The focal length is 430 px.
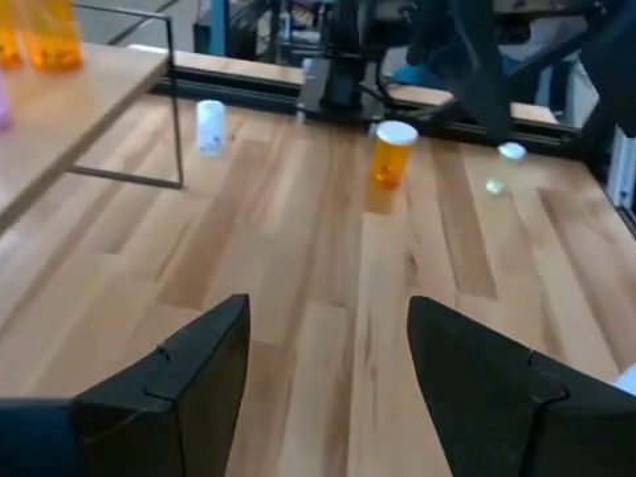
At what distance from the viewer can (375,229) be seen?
0.462 meters

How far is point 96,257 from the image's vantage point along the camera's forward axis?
1.252 feet

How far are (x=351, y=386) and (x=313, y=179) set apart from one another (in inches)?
10.65

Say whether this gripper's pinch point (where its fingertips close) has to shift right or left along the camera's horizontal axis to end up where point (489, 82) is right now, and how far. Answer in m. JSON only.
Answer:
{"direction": "right", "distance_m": 0.089}

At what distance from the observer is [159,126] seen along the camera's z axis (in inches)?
22.47

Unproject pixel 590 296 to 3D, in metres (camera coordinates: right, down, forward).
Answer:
(0.265, 0.056, 0.427)

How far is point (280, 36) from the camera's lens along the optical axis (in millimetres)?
2679

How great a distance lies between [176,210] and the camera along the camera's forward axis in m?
0.445

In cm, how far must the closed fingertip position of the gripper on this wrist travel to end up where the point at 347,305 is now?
27.2

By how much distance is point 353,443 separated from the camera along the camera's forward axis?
28.9 cm

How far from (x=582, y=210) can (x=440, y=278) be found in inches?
9.90

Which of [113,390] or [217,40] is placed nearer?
[113,390]

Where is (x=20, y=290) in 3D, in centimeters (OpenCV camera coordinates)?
(-24.8, 4.4, 34.4)

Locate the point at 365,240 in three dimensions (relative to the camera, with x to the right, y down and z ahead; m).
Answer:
(0.048, 0.002, 0.446)

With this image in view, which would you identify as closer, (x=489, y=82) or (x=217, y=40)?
(x=489, y=82)

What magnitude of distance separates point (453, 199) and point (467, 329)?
461mm

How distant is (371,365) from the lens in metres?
0.337

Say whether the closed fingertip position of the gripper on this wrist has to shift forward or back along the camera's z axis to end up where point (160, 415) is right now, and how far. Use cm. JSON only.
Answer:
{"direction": "back", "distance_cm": 6.0}

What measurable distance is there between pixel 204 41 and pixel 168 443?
2.117 m

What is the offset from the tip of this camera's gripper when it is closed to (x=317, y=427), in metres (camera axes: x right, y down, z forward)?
(-0.006, 0.110, 0.184)

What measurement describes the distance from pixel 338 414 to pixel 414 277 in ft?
0.529

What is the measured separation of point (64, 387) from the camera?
0.947 feet

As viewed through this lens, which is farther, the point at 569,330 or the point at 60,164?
the point at 569,330

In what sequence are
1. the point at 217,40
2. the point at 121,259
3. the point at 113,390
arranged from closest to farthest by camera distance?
the point at 113,390, the point at 121,259, the point at 217,40

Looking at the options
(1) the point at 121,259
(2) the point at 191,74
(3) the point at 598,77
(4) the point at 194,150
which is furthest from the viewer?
(2) the point at 191,74

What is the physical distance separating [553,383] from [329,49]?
0.591 metres

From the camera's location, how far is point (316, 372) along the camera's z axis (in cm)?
32.4
